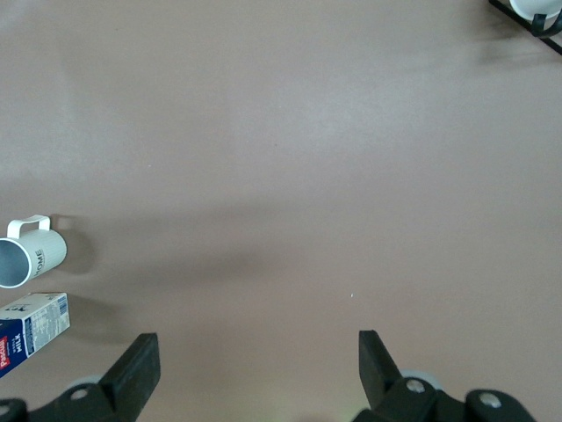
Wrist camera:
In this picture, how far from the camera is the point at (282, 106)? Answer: Estimated at 58.3 cm.
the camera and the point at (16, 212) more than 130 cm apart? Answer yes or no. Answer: No
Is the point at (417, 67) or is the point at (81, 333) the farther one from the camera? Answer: The point at (81, 333) sits farther back.
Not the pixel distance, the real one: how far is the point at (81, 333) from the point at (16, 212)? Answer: I'd say 26.4 cm.
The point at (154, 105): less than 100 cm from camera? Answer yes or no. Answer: Yes
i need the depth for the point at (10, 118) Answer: Looks like 60.0 cm.
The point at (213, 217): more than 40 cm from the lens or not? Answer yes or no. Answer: Yes
